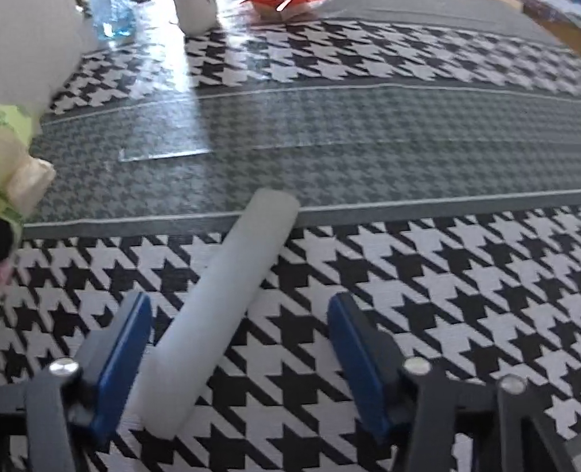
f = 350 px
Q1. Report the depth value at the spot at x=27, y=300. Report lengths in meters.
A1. That's 0.131 meters.

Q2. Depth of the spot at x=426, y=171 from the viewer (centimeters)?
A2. I'd say 17.4 centimeters.

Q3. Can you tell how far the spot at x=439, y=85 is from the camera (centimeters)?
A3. It's about 22.5 centimeters away.

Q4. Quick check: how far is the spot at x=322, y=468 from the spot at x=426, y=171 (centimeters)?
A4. Around 14.6 centimeters, point to point.

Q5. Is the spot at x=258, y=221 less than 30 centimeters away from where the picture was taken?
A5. yep

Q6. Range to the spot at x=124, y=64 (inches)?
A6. The depth is 10.4 inches.

